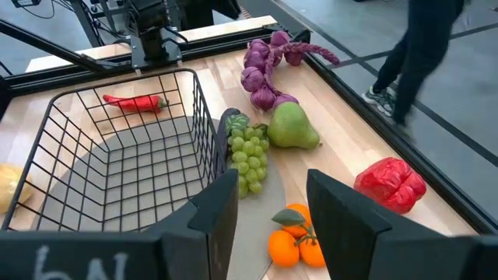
In an image editor, if I drag the pear horizontally until it overlaps the gripper, which direction, left or right, do I drag?
Answer:
Left.
If the items were listed from top to bottom as they appear in the image, would the green fruit at x=254, y=186 come before the pear?
Answer:
No.
Looking from the bottom of the picture upward, is the green fruit at x=254, y=186 seen later than the pear?
Answer:
No.
Would a small rightward step of the gripper, as seen by the wrist camera, shrink its side-to-side gap to the pear?
Answer:
Yes.
